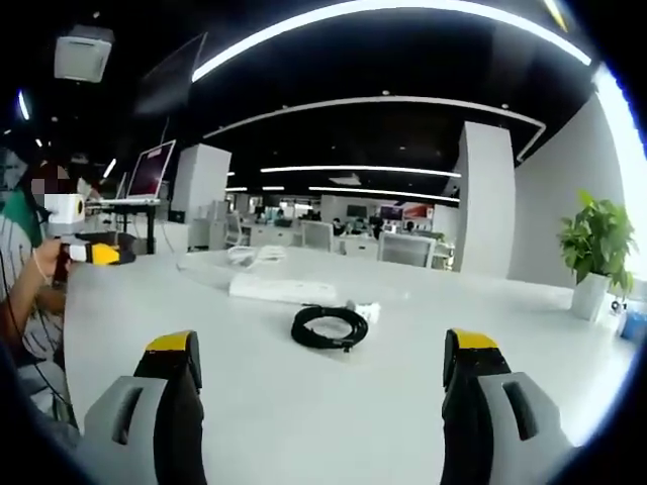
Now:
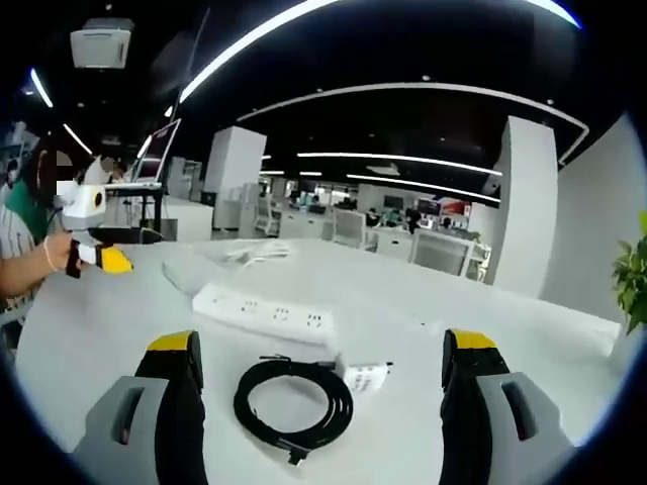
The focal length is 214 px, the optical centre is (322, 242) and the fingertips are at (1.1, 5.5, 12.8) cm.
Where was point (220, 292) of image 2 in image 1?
[249, 280]
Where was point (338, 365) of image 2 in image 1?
[349, 306]
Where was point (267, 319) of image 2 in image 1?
[290, 291]
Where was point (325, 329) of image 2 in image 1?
[330, 296]
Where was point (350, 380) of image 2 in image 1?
[359, 311]
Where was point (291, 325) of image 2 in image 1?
[307, 294]
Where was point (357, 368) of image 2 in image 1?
[361, 304]
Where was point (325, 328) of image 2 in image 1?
[330, 295]
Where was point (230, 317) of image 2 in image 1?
[261, 294]
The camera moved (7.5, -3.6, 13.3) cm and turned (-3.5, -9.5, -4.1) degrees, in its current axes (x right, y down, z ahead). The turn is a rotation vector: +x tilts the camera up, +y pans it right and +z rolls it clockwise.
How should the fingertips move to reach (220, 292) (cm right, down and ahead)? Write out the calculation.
Same point in image 1: (249, 280)
Lens distortion: too large to triangulate
Depth ≈ 30.0 cm
Right of the camera ≈ -15.7 cm
Down from the camera ≈ 7.8 cm
From the fingertips = (right, down, depth) − fingertips = (-15.7, 7.8, 30.0) − (1.1, 5.5, 12.8) = (-16.8, 2.3, 17.2) cm
Between the fingers? no
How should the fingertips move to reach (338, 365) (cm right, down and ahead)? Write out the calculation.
Same point in image 1: (349, 306)
Lens distortion: too large to triangulate
Depth ≈ 19.1 cm
Right of the camera ≈ 1.6 cm
Down from the camera ≈ 12.5 cm
From the fingertips = (right, down, depth) − fingertips = (1.6, 12.5, 19.1) − (1.1, 5.5, 12.8) = (0.5, 7.0, 6.3) cm
Between the fingers? no
